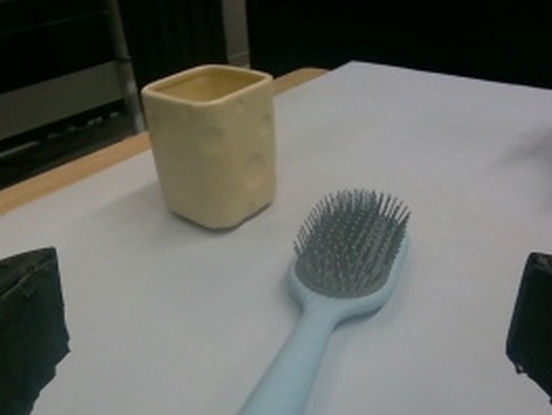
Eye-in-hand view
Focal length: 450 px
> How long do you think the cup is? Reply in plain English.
I'd guess 5.6 inches.
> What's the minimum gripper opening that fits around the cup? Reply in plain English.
The cup: about 3.8 inches.
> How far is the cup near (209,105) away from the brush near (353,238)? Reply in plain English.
5.3 inches
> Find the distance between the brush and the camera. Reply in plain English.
Roughly 12.1 inches from the viewpoint.
